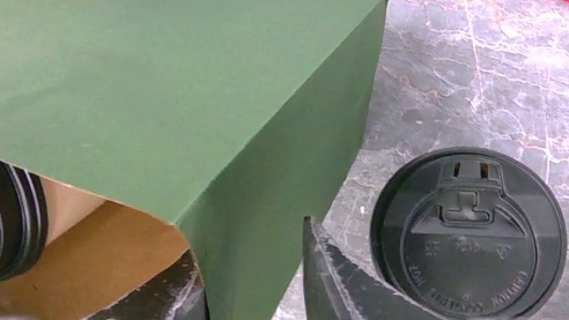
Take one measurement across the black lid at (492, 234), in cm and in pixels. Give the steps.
True span ≈ 8.5 cm
Edge pixels: (370, 234), (566, 234)
Span in pixels = 566 - 370 = 196 px
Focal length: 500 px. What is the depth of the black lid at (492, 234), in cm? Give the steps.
Distance from the camera = focal length · true span / span in pixels = 500 · 8.5 / 196 = 21.7 cm
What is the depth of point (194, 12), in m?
0.214
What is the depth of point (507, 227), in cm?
22.9
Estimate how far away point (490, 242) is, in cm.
22.9
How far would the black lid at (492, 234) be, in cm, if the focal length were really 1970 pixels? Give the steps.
Distance from the camera = focal length · true span / span in pixels = 1970 · 8.5 / 196 = 85.4 cm
